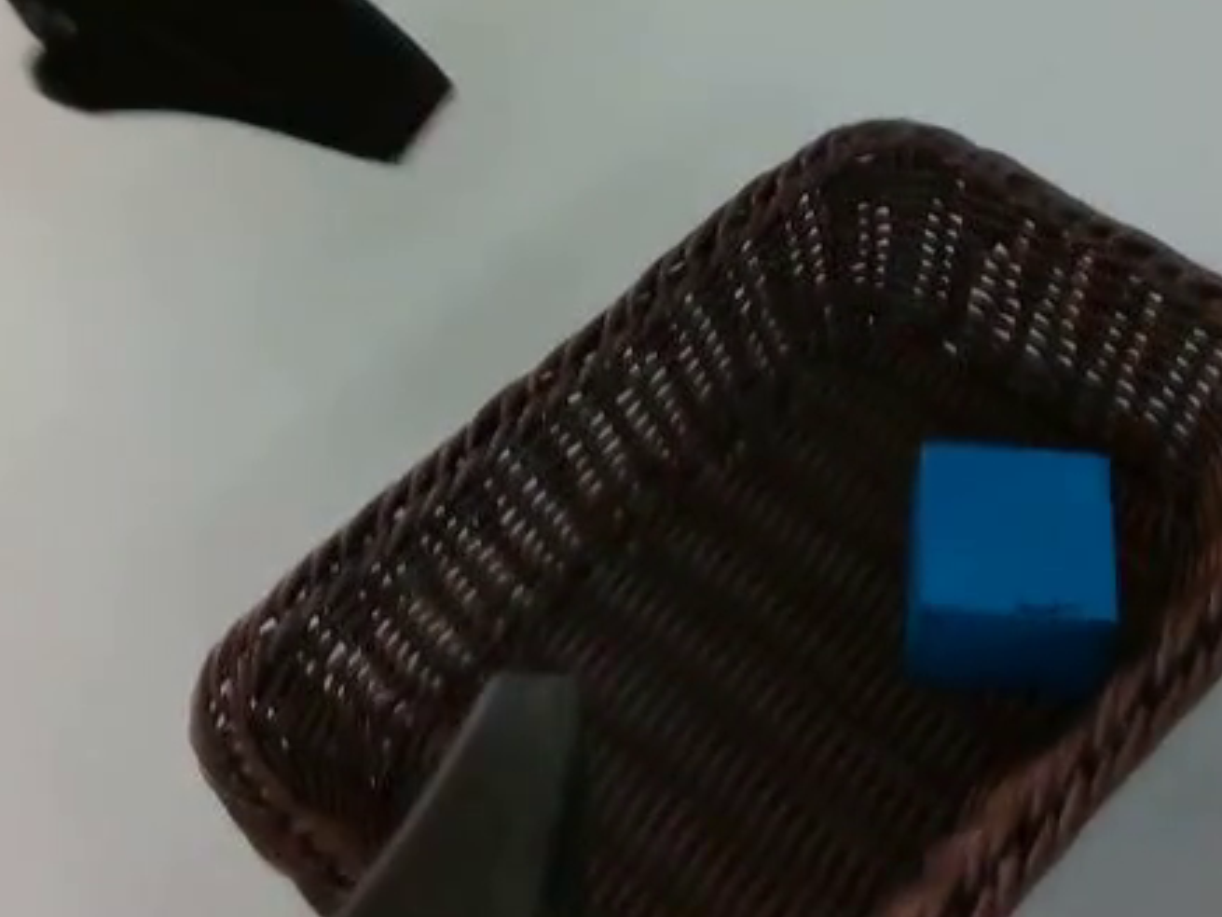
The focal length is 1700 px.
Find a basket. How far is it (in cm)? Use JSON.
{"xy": [664, 524], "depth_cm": 52.3}
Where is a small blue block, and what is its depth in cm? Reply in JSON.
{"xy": [1013, 524], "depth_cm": 45.2}
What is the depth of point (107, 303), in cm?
60.5
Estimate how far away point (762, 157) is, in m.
0.625
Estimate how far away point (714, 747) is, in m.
0.478
